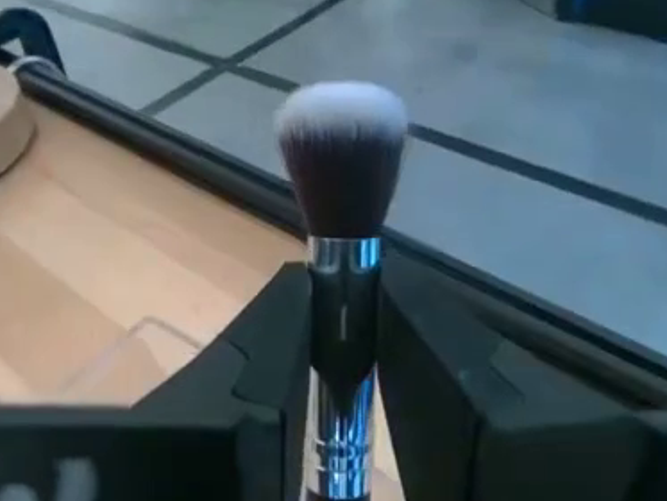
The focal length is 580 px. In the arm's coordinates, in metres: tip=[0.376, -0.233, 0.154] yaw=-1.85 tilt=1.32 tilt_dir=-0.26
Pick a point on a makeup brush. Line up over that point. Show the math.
Makeup brush: pixel (338, 149)
Spot straight below the gripper: (339, 299)
Offset right in the picture ≈ 0.000 m
Offset up in the picture ≈ -0.001 m
Picture right, in the arm's axes = (cos(yaw), sin(yaw)) = (cos(-1.85), sin(-1.85)) = (-0.276, -0.961)
Picture up, in the arm's axes = (-sin(yaw), cos(yaw)) = (0.961, -0.276)
Move = offset right × picture right + offset up × picture up = 0.000 × (-0.276, -0.961) + (-0.001) × (0.961, -0.276) = (-0.001, 0.000) m
Goal = tip + move = (0.376, -0.233) + (-0.001, 0.000) = (0.375, -0.233) m
Length of the move = √((-0.001)² + 0.000²) = 0.001 m
Lined up before the move (within 0.02 m)? 0.001 < 0.02, so yes
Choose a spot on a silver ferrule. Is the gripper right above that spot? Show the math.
Silver ferrule: pixel (344, 267)
Spot straight below the gripper: (339, 299)
Offset right in the picture ≈ 0.000 m
Offset up in the picture ≈ -0.008 m, after correcting for the viewing angle (in raw pixels, the point is above the landing spot)
Picture right, in the arm's axes = (cos(yaw), sin(yaw)) = (cos(-1.85), sin(-1.85)) = (-0.276, -0.961)
Picture up, in the arm's axes = (-sin(yaw), cos(yaw)) = (0.961, -0.276)
Move = offset right × picture right + offset up × picture up = 0.000 × (-0.276, -0.961) + (-0.008) × (0.961, -0.276) = (-0.008, 0.002) m
Goal = tip + move = (0.376, -0.233) + (-0.008, 0.002) = (0.368, -0.231) m
Length of the move = √((-0.008)² + 0.002²) = 0.008 m
Lined up (within 0.02 m)? 0.008 < 0.02, so yes
